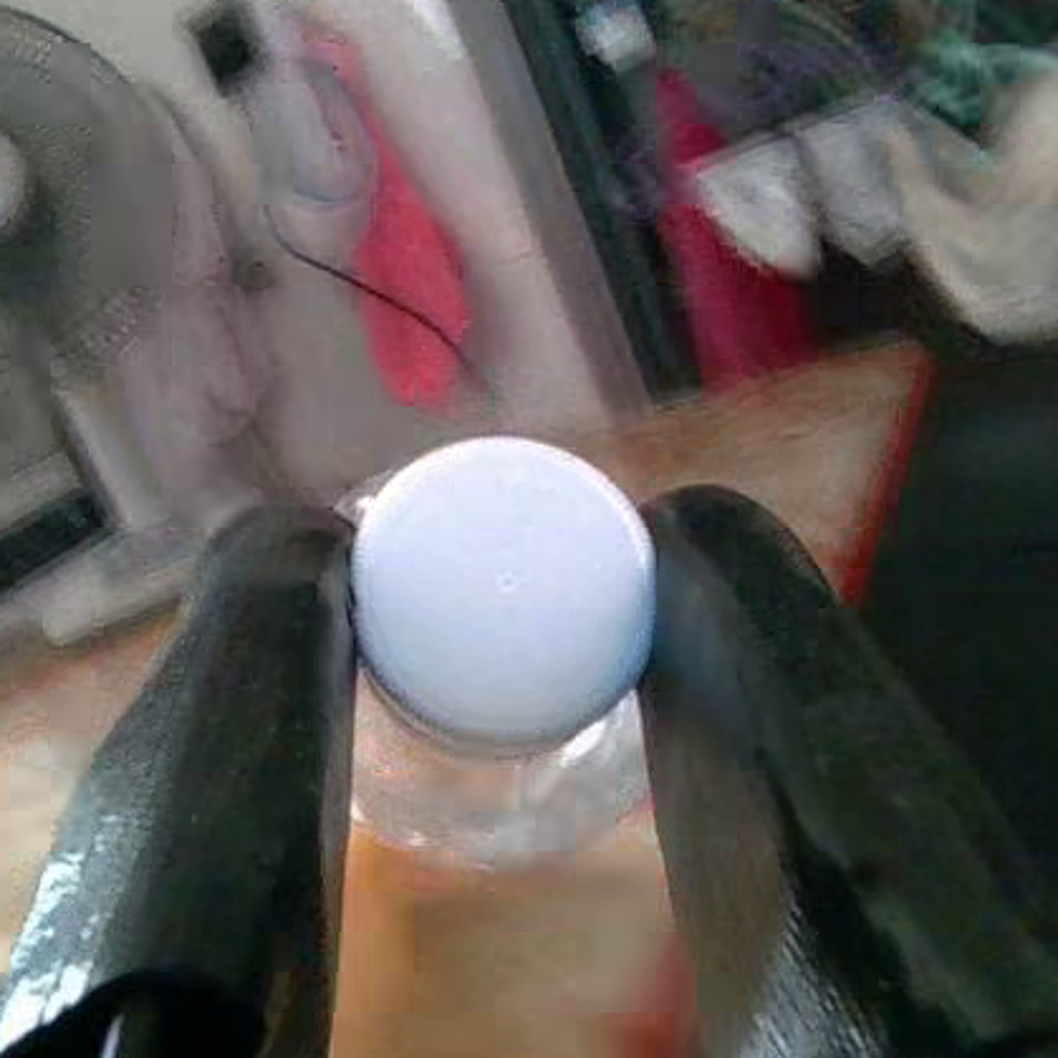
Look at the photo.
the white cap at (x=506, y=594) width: 0.026 metres.
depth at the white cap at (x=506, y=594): 0.088 metres.
